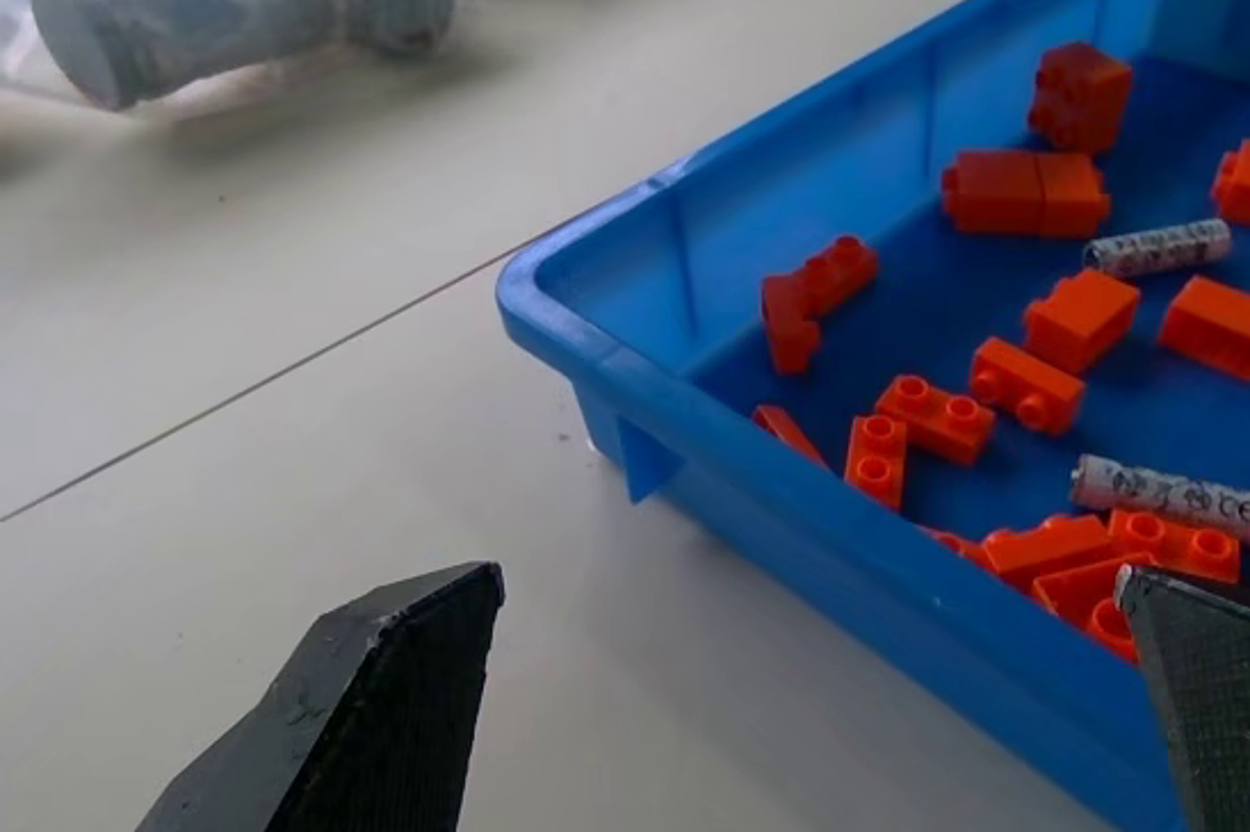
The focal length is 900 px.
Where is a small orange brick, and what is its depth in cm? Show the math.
Pixel: (1219, 327)
Edge pixels: (1208, 363), (1239, 289)
Size in pixels = sqrt((1239 - 1208)^2 + (363 - 289)^2) = 80 px
True size ≈ 2.2 cm
Depth = focal length * true size / size in pixels = 900 * 2.2 / 80 = 24.8 cm
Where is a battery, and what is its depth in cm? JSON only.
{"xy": [1102, 482], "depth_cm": 22.1}
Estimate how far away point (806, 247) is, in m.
0.28
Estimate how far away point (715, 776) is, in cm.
19.2
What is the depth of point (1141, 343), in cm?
26.7
